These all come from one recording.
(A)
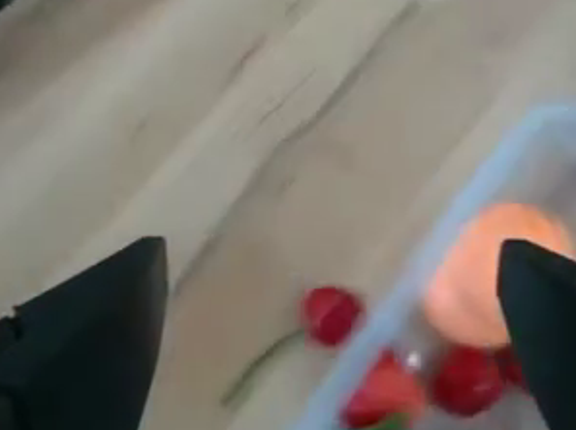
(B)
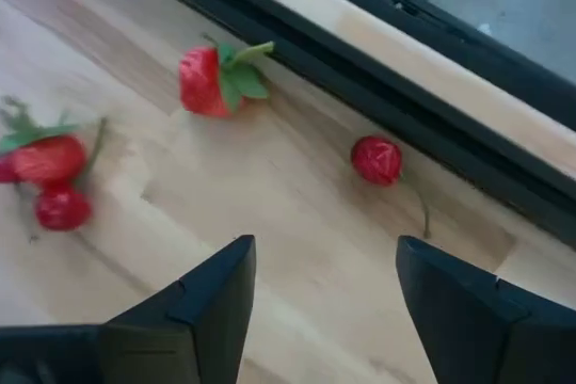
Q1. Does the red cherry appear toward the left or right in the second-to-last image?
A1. right

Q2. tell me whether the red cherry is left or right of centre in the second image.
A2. left

